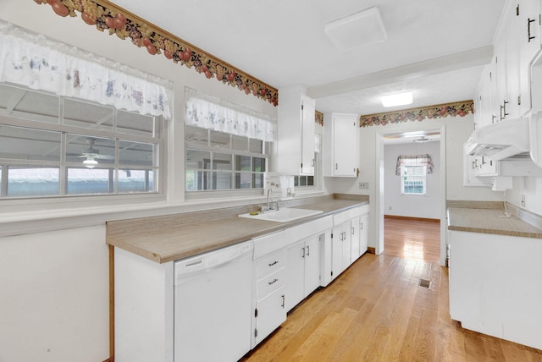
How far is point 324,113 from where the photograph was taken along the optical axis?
416 cm

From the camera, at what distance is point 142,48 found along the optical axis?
6.00 ft

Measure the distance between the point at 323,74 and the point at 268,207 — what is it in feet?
5.27

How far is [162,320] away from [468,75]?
3440 millimetres

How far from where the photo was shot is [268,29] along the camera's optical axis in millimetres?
1938

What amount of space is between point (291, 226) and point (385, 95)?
222 centimetres

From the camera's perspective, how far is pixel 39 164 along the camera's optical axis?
4.81 ft

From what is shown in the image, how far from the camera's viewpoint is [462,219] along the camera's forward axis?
2.41 meters

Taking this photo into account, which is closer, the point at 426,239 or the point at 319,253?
the point at 319,253

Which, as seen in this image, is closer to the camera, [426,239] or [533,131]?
[533,131]

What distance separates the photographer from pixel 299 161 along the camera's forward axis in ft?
10.1

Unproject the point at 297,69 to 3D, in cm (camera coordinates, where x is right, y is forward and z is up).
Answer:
(28, 266, 118)

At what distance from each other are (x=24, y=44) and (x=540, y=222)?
358 centimetres

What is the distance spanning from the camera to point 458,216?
256cm

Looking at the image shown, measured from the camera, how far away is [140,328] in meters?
1.41

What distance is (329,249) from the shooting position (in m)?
2.88

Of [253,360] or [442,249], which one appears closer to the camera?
[253,360]

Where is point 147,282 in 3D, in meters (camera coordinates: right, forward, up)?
(-0.66, 1.35, -0.55)

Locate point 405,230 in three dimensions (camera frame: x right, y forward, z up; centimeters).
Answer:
(324, 603, -119)

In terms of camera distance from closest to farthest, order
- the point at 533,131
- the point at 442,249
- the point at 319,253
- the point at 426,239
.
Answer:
1. the point at 533,131
2. the point at 319,253
3. the point at 442,249
4. the point at 426,239

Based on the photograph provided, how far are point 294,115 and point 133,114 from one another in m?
1.83

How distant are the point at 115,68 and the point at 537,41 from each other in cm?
234

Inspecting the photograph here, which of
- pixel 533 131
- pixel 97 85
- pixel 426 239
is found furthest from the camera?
pixel 426 239
